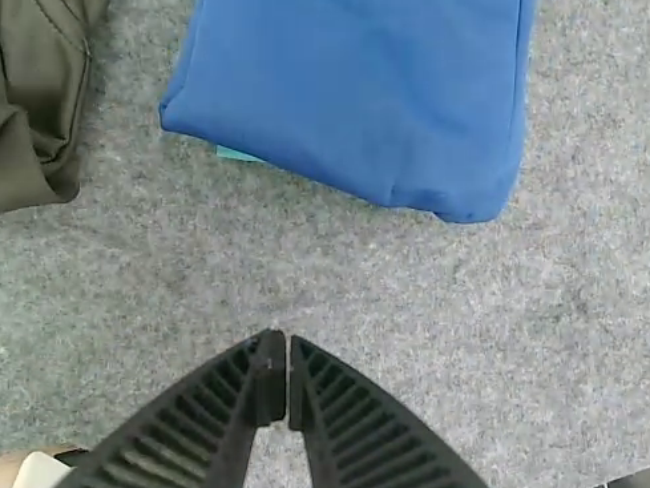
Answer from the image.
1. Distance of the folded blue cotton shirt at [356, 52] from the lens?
about 0.238 m
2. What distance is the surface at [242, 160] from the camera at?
about 0.266 m
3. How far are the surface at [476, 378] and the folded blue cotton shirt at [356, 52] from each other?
about 0.174 m
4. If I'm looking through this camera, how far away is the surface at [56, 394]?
about 0.245 m
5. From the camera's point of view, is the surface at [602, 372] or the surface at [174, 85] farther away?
the surface at [602, 372]
